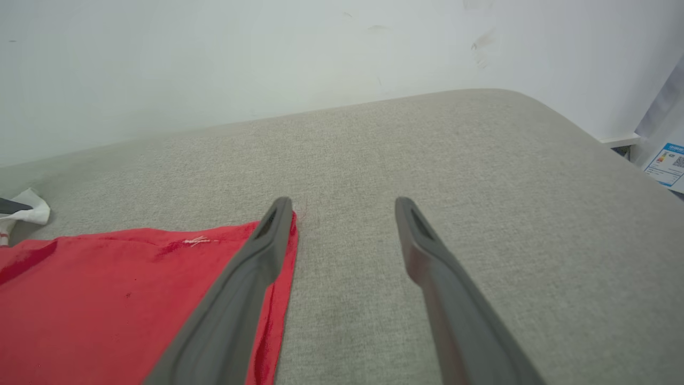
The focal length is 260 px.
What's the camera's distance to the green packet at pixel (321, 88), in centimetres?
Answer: The camera can't see the green packet from here.
